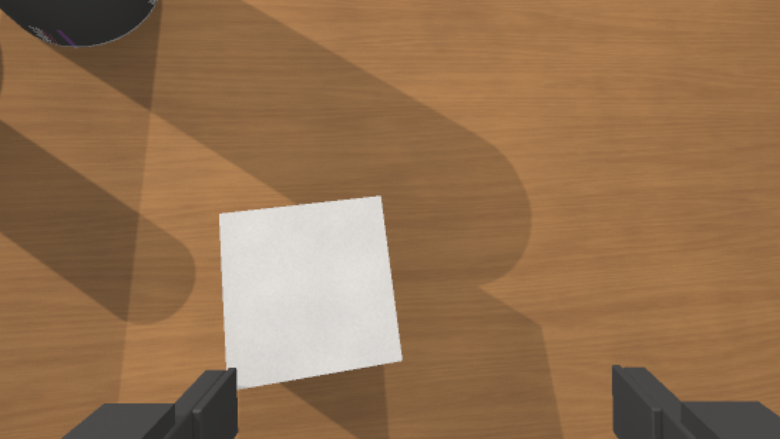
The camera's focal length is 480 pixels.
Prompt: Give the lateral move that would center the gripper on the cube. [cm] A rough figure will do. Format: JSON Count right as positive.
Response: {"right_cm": -4}

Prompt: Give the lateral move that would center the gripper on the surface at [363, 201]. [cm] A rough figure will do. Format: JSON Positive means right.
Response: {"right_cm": -2}

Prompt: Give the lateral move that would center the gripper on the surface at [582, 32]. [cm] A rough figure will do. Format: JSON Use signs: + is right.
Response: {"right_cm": 9}

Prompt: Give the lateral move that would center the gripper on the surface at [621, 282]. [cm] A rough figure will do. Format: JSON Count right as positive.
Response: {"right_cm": 9}

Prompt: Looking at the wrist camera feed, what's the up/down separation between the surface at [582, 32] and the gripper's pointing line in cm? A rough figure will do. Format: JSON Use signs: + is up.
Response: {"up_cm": 13}

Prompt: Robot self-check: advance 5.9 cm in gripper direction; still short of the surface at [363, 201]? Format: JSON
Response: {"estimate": false}

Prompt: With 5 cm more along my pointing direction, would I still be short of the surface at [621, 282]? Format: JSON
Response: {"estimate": true}

